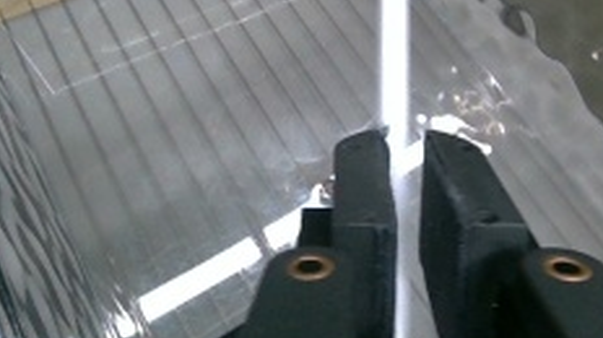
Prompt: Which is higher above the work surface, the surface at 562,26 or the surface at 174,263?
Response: surface at 562,26

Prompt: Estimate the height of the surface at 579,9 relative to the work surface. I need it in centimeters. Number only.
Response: 5.1

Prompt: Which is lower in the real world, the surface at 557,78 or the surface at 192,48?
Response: surface at 192,48

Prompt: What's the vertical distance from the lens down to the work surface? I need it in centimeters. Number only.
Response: 16.9

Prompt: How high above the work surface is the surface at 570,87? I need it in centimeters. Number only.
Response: 2.8

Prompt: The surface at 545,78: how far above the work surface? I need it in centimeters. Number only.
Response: 2.2

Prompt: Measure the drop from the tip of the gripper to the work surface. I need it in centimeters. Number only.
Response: 6.6

